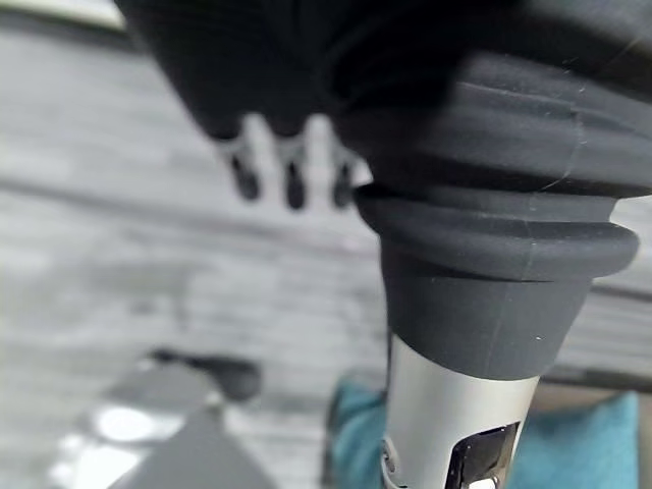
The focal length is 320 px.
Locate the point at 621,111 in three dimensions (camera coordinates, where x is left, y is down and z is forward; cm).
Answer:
(-5.7, -3.0, 6.3)

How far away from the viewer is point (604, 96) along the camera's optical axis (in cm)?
6.1

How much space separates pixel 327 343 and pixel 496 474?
1.602 feet

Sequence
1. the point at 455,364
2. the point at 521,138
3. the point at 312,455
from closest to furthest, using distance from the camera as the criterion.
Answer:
the point at 521,138 < the point at 455,364 < the point at 312,455

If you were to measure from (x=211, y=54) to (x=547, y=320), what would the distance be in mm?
124

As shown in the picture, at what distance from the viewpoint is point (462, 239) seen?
0.236 ft

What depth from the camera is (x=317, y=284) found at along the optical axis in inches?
24.76

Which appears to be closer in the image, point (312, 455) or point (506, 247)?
point (506, 247)

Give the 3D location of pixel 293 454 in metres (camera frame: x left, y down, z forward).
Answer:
(0.067, 0.329, 0.547)

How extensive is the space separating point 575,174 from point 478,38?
3.1 cm

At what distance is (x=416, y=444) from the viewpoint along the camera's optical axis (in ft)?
0.36

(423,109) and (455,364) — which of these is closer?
(423,109)

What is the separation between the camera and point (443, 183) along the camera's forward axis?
70mm

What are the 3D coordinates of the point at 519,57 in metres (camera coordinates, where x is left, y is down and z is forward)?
(-0.033, -0.037, 0.057)

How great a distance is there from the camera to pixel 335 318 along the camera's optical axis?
2.045ft

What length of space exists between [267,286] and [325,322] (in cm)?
13.1

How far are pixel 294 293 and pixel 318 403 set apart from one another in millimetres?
204

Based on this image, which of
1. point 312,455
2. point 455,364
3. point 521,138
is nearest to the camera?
point 521,138

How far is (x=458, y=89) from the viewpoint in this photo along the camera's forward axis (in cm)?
6.2

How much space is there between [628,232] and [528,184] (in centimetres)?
3.6

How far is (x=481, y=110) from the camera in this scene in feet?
0.20

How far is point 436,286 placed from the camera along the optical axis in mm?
87
